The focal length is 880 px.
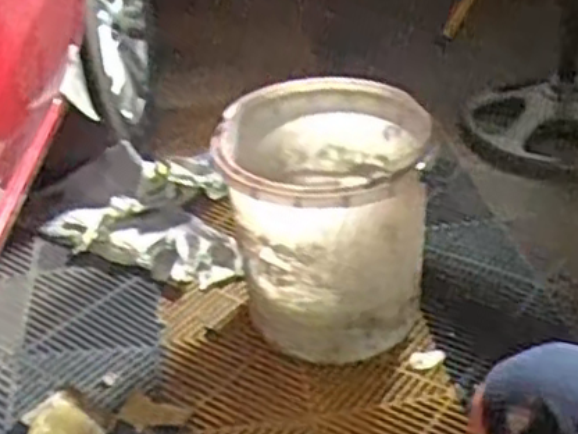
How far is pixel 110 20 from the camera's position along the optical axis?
5.222ft

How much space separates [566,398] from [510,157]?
1.11 m

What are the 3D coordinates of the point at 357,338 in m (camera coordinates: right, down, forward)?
(0.096, 0.169, 1.224)

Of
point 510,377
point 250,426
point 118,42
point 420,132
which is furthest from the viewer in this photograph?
point 118,42

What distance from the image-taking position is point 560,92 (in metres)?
1.61

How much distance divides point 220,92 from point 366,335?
36.20 inches

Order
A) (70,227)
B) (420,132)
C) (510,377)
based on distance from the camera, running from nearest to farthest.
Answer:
(510,377)
(420,132)
(70,227)

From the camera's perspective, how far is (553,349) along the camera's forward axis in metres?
0.63

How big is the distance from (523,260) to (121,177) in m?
0.71

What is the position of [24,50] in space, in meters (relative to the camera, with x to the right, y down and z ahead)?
(-0.312, -0.196, 1.070)

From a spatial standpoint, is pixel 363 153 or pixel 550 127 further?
pixel 550 127

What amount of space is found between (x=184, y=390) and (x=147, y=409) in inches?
2.14

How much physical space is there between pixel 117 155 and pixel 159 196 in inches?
4.03

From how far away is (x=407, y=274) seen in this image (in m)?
1.16

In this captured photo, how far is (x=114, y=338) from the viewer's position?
1309 mm

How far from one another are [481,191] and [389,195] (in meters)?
0.68

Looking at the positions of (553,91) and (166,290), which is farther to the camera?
(553,91)

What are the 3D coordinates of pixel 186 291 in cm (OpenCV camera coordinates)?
(-15.8, 11.6, 138.4)

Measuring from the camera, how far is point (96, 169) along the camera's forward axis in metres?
1.55

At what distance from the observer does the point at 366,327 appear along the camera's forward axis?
1.21 meters

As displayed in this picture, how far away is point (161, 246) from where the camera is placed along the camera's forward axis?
140.9 cm

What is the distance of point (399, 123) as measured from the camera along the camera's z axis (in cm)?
127.4

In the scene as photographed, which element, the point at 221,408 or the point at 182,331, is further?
the point at 182,331
